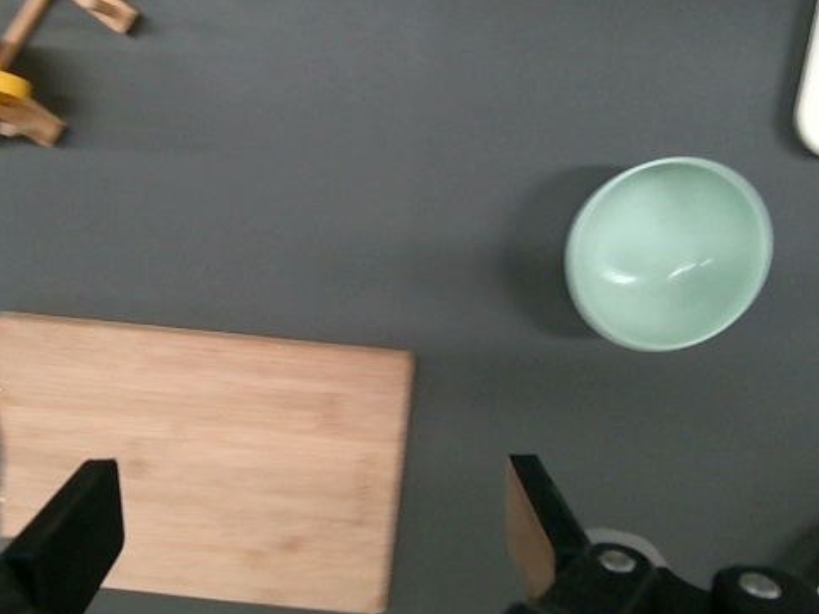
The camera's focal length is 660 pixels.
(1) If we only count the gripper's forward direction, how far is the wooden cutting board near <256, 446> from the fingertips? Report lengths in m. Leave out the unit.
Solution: 0.360
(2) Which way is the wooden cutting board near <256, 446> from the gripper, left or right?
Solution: left
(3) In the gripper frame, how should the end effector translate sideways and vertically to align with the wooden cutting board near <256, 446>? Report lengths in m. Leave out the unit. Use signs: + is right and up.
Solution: (-0.072, -0.129)
